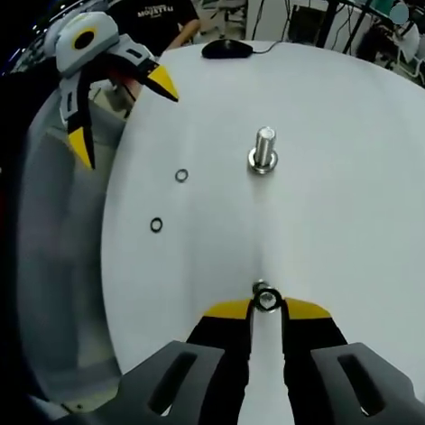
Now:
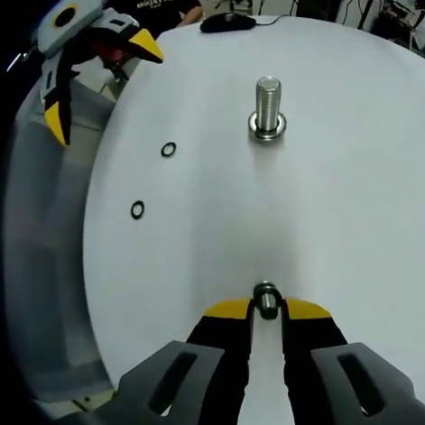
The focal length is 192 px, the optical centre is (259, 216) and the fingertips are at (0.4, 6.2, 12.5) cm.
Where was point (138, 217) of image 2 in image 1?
[157, 231]
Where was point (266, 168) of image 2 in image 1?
[262, 193]
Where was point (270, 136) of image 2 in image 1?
[264, 170]
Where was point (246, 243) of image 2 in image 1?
[245, 252]
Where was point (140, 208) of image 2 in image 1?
[159, 224]
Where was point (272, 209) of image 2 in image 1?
[266, 226]
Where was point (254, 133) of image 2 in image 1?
[251, 167]
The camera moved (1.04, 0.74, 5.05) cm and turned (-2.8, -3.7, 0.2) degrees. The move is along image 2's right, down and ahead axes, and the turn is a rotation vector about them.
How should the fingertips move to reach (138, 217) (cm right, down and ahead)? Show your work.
In image 1: (157, 231)
Lens distortion: too large to triangulate
Estimated depth ≈ 16.1 cm
Right of the camera ≈ -11.8 cm
Down from the camera ≈ 0.1 cm
Offset = (right, down, depth) - fingertips = (-11.8, 0.1, 16.1) - (0.4, 6.2, 12.5) = (-12.2, -6.1, 3.6) cm
Between the fingers? no
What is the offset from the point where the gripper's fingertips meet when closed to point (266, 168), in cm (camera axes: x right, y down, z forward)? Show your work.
In image 1: (262, 193)
Lens distortion: too large to triangulate
Estimated depth ≈ 16.9 cm
Right of the camera = (x - centre x) * depth / focal length = (266 - 259) * 16.9 / 192 = 0.6 cm
Down from the camera = (y - centre y) * depth / focal length = (168 - 216) * 16.9 / 192 = -4.2 cm
Offset = (right, down, depth) - fingertips = (0.6, -4.2, 16.9) - (0.4, 6.2, 12.5) = (0.2, -10.4, 4.4) cm
Between the fingers? no
